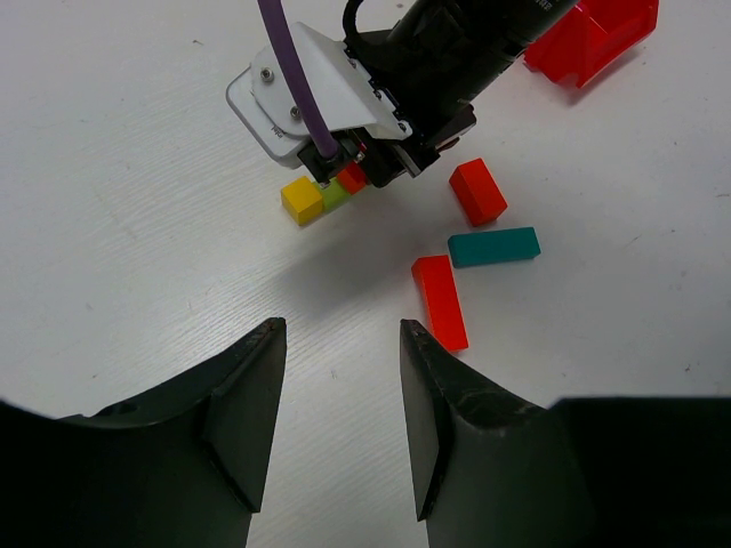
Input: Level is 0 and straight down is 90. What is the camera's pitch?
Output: 71 deg
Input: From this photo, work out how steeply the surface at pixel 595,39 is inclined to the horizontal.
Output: 51 deg
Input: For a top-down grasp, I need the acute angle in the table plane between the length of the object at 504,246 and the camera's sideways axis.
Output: 10 deg
